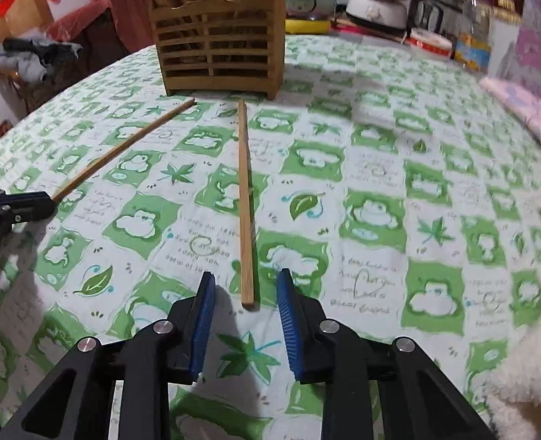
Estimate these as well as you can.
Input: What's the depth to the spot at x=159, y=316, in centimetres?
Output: About 11 centimetres
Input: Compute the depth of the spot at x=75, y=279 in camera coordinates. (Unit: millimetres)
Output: About 120 millimetres
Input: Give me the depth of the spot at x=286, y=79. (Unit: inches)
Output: About 12 inches
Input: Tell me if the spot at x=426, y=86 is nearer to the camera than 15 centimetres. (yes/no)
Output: No
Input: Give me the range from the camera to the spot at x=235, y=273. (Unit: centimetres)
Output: About 13 centimetres
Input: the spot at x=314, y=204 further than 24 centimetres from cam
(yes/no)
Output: No
